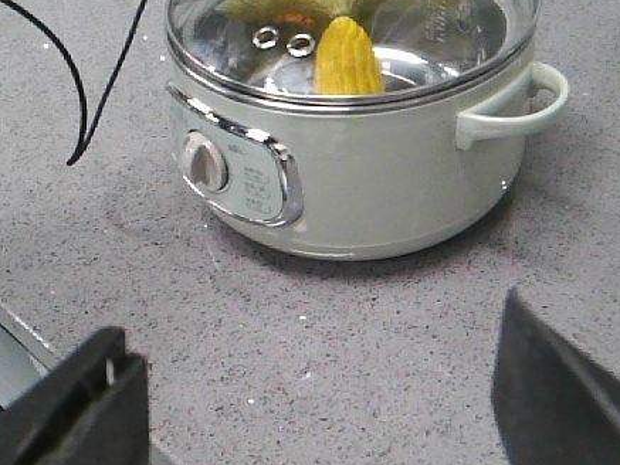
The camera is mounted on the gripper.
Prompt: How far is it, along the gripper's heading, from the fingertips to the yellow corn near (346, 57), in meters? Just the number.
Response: 0.392

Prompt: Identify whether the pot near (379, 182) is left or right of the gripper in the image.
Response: right

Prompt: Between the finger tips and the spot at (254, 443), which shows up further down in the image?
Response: The spot at (254, 443)

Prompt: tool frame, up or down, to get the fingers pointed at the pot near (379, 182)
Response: down

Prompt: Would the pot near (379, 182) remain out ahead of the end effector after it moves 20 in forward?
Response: No

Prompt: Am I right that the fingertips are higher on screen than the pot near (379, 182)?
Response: No

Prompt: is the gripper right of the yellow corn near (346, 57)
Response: No

